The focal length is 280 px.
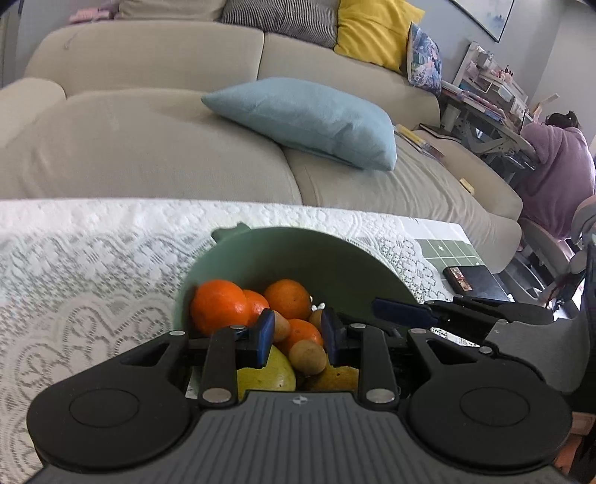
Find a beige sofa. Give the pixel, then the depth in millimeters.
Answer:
[149, 148], 431 millimeters

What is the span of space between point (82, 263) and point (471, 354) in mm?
338

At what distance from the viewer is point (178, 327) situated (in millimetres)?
155

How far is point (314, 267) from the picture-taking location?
27.2 cm

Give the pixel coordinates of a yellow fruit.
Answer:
[266,376]

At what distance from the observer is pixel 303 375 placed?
0.197 metres

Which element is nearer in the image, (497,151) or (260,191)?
(260,191)

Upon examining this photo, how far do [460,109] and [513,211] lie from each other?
0.723 m

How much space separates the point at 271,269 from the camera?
0.261 m

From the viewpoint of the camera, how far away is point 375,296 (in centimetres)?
25.9

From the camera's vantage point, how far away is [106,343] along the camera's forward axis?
0.193m

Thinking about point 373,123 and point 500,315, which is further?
point 373,123

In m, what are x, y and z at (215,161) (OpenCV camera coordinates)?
(-0.149, -0.157, 0.466)

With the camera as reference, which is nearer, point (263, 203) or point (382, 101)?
point (263, 203)

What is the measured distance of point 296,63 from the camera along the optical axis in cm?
91.9

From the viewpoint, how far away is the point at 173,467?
0.118 feet

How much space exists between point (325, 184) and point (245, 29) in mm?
785

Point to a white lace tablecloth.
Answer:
[92,267]

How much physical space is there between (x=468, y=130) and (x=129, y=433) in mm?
1766

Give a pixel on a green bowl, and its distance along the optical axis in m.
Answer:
[327,261], 0.269 m

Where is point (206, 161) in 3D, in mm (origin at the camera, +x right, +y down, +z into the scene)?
(-165, -155, 457)
